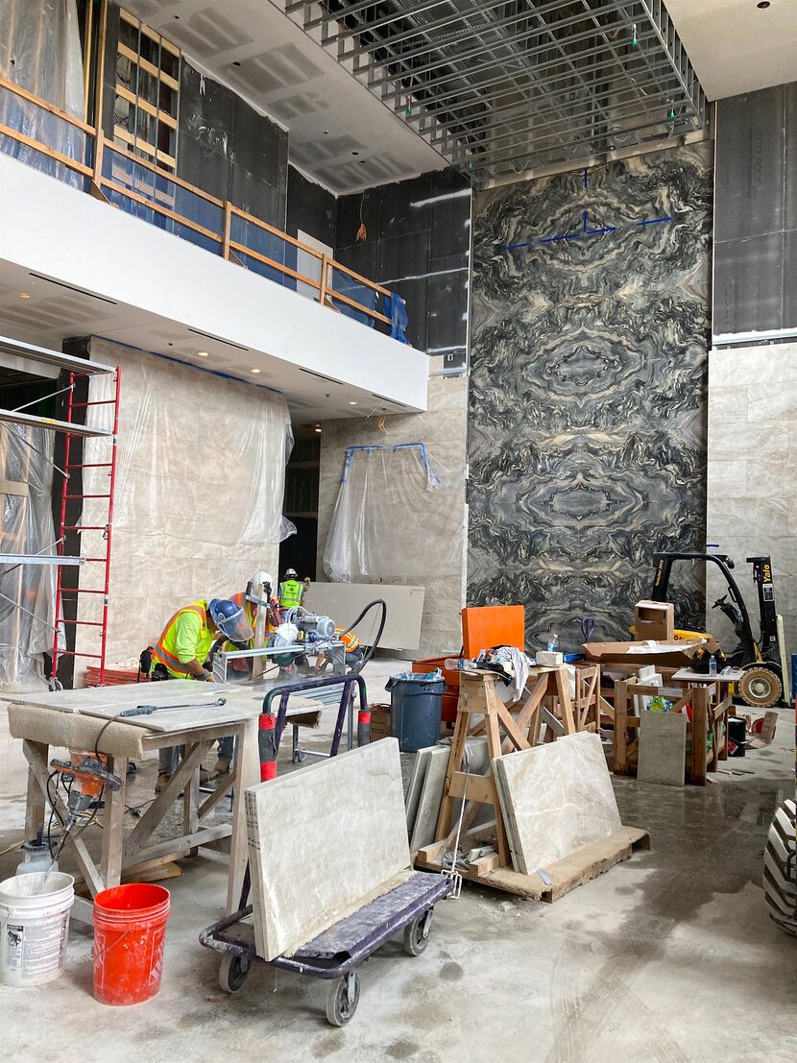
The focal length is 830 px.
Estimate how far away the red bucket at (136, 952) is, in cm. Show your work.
Endpoints: (131, 883), (131, 1005)
Physical size ~ 38.5 cm
Size in pixels = 1005 - 883 = 122 px
Depth = focal length * physical size / size in pixels = 830 * 38.5 / 122 = 261.9 cm
